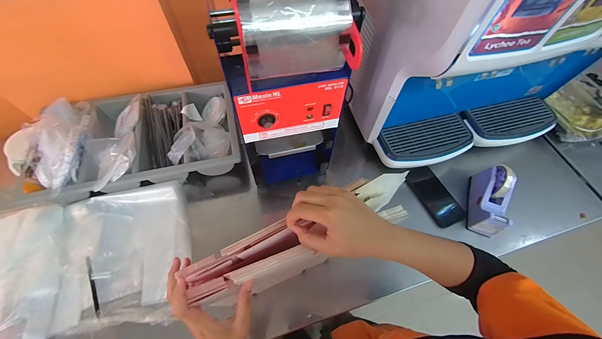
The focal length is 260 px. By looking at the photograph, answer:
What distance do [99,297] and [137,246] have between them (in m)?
0.118

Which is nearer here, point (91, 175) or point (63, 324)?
point (63, 324)

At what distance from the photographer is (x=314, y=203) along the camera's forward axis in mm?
308

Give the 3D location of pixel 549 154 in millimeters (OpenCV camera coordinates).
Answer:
(763, -46, 794)

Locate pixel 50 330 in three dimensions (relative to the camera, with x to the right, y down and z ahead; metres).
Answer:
(-0.501, 0.322, 0.517)

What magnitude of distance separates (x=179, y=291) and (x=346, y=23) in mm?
372

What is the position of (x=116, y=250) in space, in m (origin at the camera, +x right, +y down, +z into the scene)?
(-0.428, 0.189, 0.602)

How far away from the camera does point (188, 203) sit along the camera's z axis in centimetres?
68.3

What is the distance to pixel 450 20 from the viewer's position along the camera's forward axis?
14.00 inches

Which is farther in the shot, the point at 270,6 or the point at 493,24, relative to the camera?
the point at 493,24

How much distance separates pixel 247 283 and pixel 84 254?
18.91 inches

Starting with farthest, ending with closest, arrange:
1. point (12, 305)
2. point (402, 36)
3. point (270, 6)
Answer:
point (12, 305), point (402, 36), point (270, 6)

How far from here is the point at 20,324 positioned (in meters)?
0.502

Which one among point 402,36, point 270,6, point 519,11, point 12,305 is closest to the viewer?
point 270,6

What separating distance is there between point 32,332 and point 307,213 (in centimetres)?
62.7

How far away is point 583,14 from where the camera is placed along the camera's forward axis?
0.359 meters

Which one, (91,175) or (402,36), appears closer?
(402,36)

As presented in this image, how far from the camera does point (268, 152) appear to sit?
1.932ft

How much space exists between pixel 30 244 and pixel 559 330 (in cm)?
91.9

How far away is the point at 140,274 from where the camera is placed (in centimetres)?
58.6

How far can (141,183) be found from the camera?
0.655m

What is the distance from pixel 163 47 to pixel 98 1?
153mm

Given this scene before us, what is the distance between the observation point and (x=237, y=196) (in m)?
0.683
